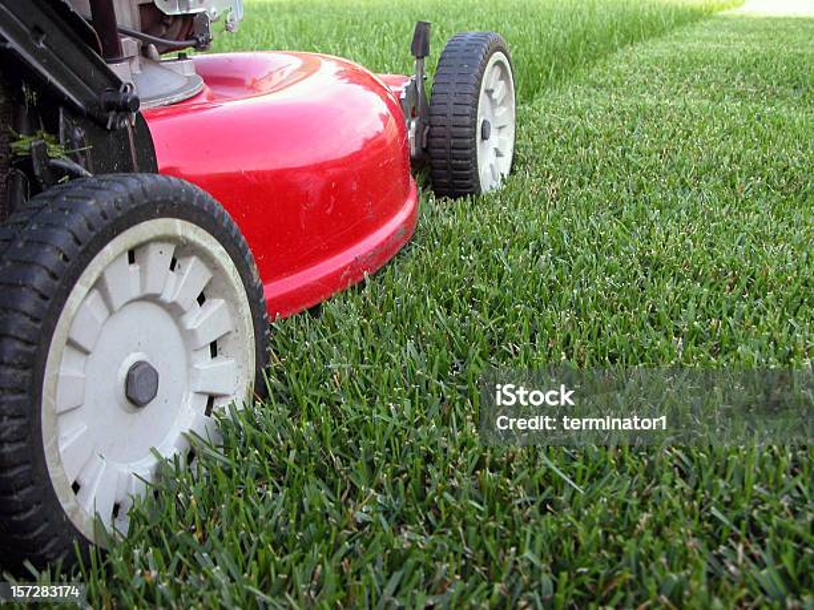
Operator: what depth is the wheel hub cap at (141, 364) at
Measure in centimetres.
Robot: 67
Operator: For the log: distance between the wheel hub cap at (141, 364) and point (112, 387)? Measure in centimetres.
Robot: 2
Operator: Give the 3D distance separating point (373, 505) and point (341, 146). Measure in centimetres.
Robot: 27
